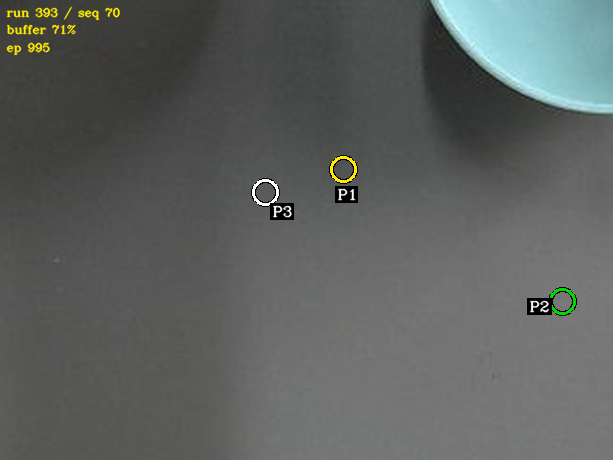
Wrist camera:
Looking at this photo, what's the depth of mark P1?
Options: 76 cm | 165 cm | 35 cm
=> 35 cm
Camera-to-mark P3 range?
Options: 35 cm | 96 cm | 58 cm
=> 35 cm
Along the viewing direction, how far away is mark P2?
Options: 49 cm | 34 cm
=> 34 cm
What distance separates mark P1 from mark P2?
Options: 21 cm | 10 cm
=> 10 cm
